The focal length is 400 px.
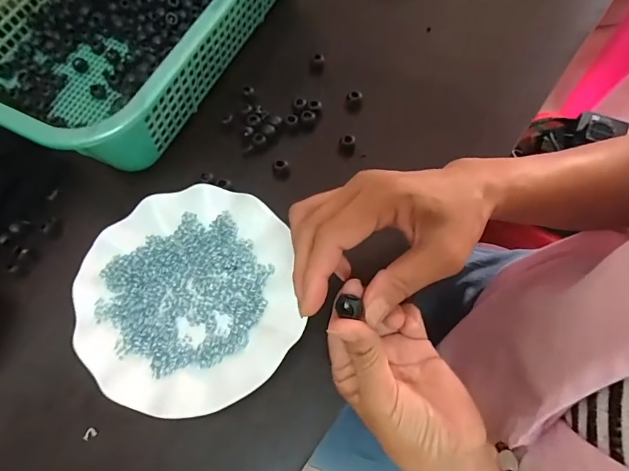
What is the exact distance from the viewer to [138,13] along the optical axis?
17.62 inches

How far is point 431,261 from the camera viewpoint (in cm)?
23.2

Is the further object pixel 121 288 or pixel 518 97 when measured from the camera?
pixel 518 97

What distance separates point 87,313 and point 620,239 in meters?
0.47

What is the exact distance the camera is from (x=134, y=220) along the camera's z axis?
0.35m

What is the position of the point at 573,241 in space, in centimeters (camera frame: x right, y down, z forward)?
(24.8, 0.5, 39.2)

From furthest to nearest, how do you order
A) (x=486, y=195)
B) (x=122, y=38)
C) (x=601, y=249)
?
(x=122, y=38)
(x=601, y=249)
(x=486, y=195)

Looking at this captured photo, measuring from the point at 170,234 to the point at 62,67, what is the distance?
25.0 centimetres

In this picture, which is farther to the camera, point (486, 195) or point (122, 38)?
point (122, 38)

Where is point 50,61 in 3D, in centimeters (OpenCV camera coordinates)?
(-29.3, -19.4, 43.9)

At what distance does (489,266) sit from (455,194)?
0.954 ft

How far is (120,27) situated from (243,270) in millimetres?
327

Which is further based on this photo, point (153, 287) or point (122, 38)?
point (122, 38)

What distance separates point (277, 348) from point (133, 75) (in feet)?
1.06

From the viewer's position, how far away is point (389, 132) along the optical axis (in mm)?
481

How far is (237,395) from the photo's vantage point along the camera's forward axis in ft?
0.96

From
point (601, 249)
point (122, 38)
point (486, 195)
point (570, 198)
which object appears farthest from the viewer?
point (122, 38)

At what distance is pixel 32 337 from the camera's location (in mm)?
342

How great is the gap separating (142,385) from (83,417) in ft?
0.20

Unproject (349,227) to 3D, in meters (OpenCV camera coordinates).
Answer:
(0.019, -0.004, 0.223)

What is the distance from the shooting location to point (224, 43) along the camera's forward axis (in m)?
0.40

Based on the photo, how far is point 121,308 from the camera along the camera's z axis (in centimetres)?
32.9

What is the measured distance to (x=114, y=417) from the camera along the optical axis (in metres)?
0.31
